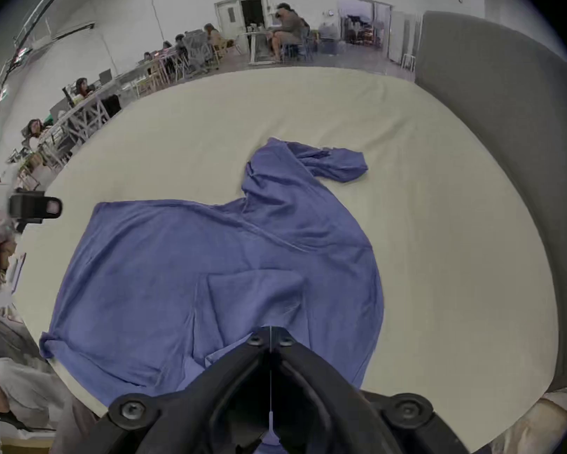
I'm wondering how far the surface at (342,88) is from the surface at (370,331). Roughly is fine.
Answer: 77 centimeters
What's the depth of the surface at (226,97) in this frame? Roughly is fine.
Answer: 62 centimeters
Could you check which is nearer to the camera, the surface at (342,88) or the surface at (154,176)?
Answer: the surface at (154,176)
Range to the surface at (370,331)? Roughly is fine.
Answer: 18 centimeters
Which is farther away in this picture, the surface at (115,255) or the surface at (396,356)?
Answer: the surface at (115,255)
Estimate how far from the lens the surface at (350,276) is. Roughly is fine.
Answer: 22 centimeters
